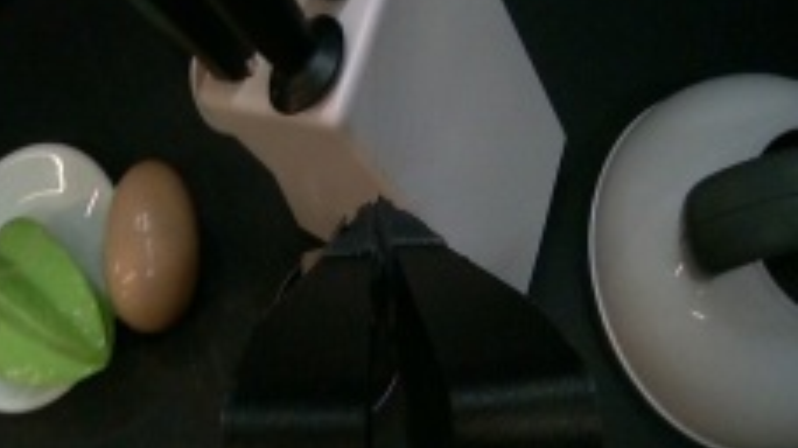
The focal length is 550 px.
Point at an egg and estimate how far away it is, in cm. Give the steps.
Position in the image: (152, 246)
Endpoints: (106, 246), (197, 246)
Size in the image = 197 − 106 = 91 px
True size ≈ 3.6 cm
Depth = focal length × true size / size in the image = 550 × 3.6 / 91 = 21.8 cm
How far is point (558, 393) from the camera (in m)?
0.07
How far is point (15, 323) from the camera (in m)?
0.22
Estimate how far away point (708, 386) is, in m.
0.20
